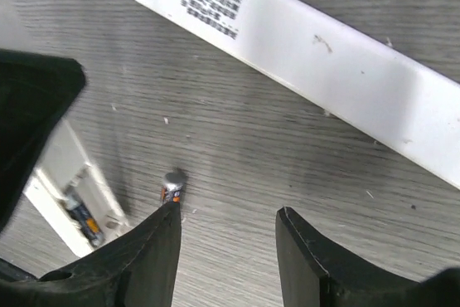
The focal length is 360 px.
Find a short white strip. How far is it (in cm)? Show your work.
Location: (433, 120)
Endpoints: (310, 100), (348, 27)
Apparent span = √((348 - 310)² + (100 - 27)²) = 82 px
True span ≈ 2.8 cm
Distance from the camera = focal length · true span / apparent span = 360 · 2.8 / 82 = 12.3 cm
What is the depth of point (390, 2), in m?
0.113
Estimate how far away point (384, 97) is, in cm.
12.3
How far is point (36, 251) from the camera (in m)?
0.301
